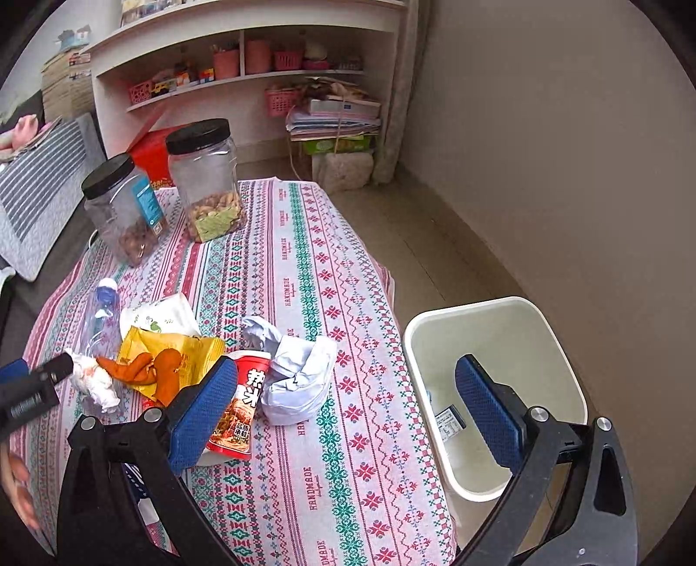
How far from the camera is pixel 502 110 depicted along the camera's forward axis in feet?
1.62

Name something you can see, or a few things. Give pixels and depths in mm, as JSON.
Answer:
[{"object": "bin", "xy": [518, 355], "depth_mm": 343}, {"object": "cup", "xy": [239, 409], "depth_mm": 157}]

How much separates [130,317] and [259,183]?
346mm

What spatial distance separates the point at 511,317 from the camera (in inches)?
13.42

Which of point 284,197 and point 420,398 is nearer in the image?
point 420,398

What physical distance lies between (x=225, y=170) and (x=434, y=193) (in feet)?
2.40

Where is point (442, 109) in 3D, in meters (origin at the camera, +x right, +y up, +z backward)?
(0.307, 0.571, -0.701)

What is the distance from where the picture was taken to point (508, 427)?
6.2 cm

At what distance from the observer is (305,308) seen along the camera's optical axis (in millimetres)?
299

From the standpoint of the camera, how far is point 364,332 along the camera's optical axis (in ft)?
0.93

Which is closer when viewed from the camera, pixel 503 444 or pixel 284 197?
pixel 503 444

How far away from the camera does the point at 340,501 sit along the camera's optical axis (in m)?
0.17

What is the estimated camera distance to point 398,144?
2.859ft

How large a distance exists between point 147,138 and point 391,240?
3.428 feet

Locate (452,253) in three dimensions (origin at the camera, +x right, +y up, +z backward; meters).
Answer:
(0.322, 0.095, -0.786)

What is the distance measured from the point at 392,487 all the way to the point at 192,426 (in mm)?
191

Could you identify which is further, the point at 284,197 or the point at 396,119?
the point at 396,119

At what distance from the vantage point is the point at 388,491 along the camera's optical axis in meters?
0.18
